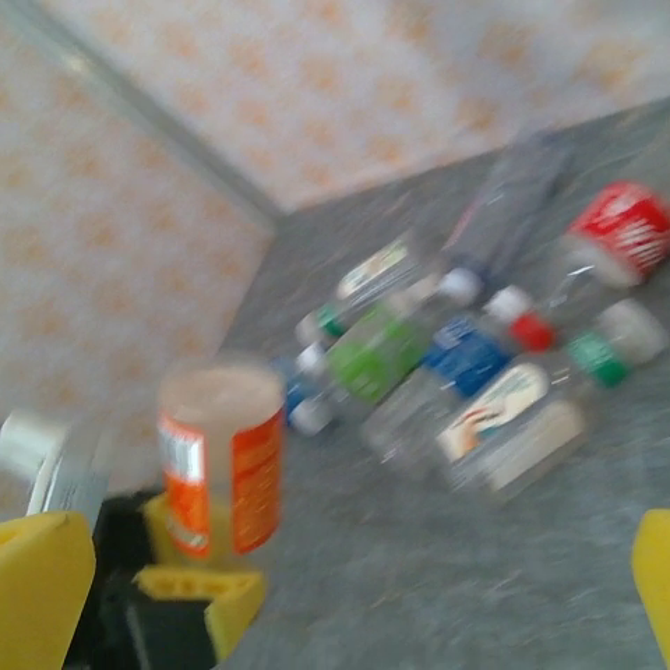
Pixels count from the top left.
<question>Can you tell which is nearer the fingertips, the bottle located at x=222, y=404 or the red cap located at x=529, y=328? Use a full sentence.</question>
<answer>Out of the bottle located at x=222, y=404 and the red cap located at x=529, y=328, the TCP is closer to the bottle.</answer>
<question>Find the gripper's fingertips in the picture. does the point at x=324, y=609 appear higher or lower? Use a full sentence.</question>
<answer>In the picture, the point at x=324, y=609 appears lower than the gripper's fingertips.</answer>
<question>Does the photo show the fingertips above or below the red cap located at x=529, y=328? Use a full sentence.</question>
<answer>The fingertips appear below the red cap located at x=529, y=328 in the photo.</answer>
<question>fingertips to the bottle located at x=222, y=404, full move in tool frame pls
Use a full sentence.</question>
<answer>In the gripper frame, the offset from the fingertips to the bottle located at x=222, y=404 is 6.5 cm left, 7.1 cm down and 14.7 cm forward.</answer>
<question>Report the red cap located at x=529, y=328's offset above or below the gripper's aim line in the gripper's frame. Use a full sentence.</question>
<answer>The TCP, moving up or down in the tool frame to center on the red cap located at x=529, y=328, needs to go 9.6 cm down.</answer>
